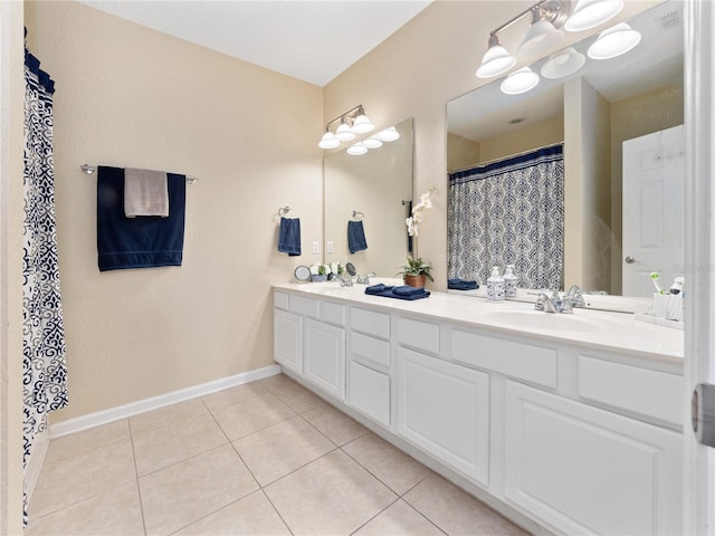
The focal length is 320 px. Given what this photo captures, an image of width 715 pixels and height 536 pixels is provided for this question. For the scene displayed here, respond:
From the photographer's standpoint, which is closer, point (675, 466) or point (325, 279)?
point (675, 466)

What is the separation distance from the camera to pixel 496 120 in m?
1.80

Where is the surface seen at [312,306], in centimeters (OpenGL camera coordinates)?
(-32, -28, -227)

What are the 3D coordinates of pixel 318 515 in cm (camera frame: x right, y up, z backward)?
(-16, -105, -134)

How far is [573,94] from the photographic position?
4.99 feet

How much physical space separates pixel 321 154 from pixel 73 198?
1.91 m

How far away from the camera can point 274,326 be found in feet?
9.13

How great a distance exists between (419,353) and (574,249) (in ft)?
2.96

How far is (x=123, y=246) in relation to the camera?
2090 mm

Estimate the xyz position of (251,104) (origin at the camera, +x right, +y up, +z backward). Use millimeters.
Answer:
(-881, 1366, -2646)

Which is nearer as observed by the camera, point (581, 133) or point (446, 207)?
point (581, 133)

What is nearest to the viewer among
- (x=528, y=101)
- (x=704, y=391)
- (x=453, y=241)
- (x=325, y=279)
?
(x=704, y=391)

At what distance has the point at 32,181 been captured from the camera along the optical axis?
1.56 m

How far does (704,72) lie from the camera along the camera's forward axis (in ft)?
1.26

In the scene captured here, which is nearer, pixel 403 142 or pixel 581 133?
pixel 581 133

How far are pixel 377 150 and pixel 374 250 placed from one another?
81 cm

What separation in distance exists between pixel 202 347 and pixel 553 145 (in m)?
2.65

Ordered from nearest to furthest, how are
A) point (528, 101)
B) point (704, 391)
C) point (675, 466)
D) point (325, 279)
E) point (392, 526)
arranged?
point (704, 391), point (675, 466), point (392, 526), point (528, 101), point (325, 279)

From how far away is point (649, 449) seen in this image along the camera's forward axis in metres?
0.89

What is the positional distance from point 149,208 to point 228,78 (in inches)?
48.8

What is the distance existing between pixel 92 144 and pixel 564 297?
2.86 meters

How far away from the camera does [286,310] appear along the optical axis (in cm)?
259

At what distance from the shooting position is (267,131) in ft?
8.96
